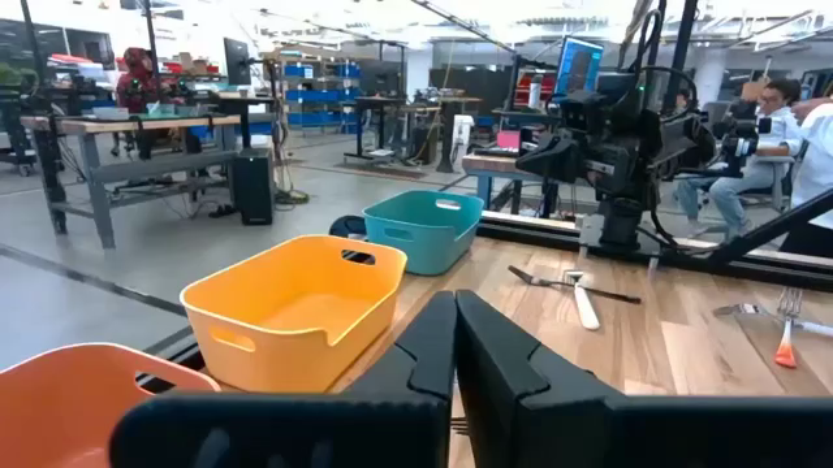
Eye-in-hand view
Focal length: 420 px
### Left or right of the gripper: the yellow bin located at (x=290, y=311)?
Left, I think.

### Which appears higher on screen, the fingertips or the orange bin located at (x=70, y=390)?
The fingertips are higher in the picture.

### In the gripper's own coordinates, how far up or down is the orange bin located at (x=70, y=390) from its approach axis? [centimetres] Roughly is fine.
You'd move 14 cm down.

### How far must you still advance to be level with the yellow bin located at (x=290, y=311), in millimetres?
About 327 mm.

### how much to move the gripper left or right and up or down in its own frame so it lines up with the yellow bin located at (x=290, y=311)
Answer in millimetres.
Move 158 mm left and 188 mm down.

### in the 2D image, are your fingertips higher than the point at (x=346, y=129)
No.

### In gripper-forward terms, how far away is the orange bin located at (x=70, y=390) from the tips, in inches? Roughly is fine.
Looks like 5 in.

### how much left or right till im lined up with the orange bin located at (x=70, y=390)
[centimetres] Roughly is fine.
Approximately 24 cm left.

